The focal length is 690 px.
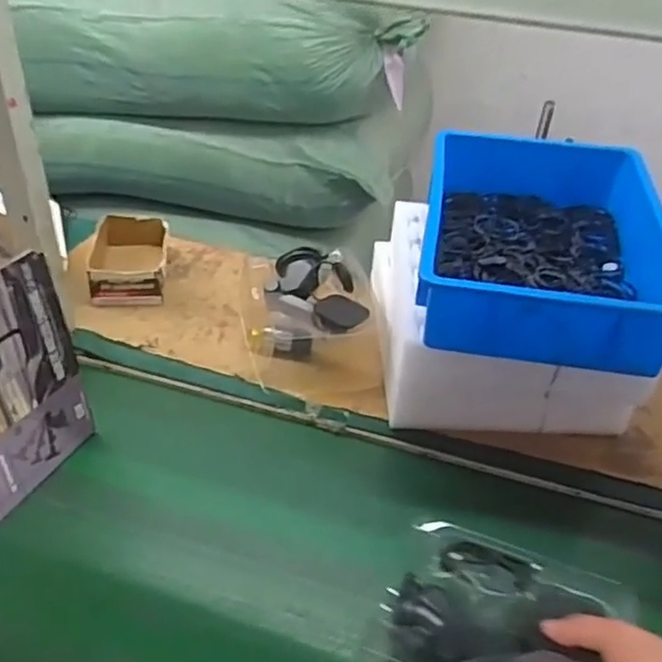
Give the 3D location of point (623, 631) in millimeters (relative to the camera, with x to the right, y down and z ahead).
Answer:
(211, 218, 481)

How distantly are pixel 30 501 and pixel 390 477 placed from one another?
0.39 m

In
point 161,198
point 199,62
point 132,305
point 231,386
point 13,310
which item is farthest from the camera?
point 161,198

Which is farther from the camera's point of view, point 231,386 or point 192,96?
point 192,96

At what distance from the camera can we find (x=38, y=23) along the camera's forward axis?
169.7cm

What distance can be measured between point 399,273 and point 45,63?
1331 millimetres

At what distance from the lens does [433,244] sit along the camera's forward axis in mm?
727

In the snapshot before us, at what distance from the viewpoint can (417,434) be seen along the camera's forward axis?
0.82m

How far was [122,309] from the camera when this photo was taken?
98.8 cm

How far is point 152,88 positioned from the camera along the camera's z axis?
174.7 centimetres

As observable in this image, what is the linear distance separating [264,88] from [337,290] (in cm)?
91.1

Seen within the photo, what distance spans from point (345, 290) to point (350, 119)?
89.4 cm

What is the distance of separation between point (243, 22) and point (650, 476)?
1272mm

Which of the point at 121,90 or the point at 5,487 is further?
the point at 121,90

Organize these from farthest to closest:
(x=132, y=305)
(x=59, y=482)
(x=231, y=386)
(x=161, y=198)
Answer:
(x=161, y=198) > (x=132, y=305) > (x=231, y=386) > (x=59, y=482)

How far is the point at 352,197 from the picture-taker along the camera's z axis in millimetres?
1754

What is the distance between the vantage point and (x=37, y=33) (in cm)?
171.4

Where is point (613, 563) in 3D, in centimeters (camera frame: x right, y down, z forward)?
(32.3, 26.9, 77.0)

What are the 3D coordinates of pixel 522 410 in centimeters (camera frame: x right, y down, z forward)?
(23.3, 9.9, 83.6)

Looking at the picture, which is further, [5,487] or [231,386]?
[231,386]

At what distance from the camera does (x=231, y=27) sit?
5.205 ft

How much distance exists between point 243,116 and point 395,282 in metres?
0.97

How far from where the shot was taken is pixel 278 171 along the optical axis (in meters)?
1.80
